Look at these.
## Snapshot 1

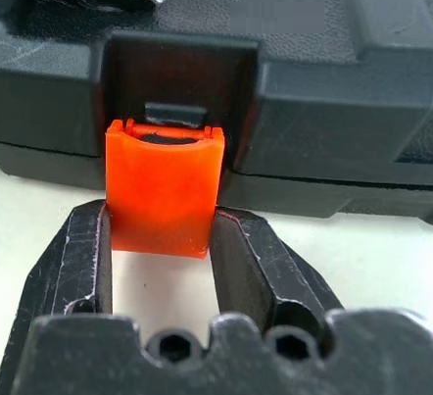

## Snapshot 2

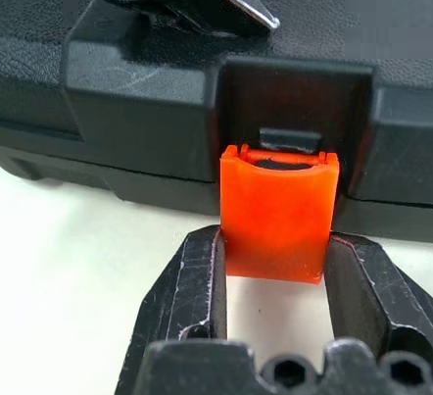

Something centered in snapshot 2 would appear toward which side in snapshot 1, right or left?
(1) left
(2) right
1
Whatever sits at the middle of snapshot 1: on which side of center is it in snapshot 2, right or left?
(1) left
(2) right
2
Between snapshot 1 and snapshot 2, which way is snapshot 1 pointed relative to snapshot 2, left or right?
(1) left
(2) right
2
